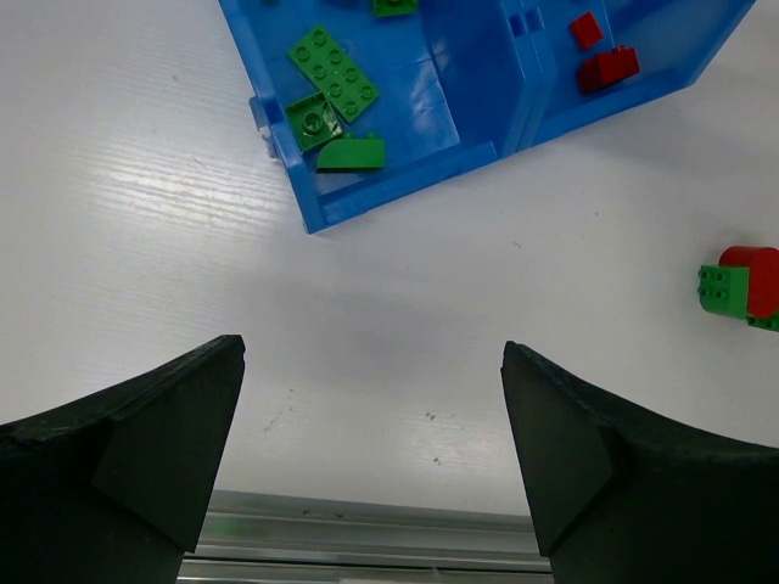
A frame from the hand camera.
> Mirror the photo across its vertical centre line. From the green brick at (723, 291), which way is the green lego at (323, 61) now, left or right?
right
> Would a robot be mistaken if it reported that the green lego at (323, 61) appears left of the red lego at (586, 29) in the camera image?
no
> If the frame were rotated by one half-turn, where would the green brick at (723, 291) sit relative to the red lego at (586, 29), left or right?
left
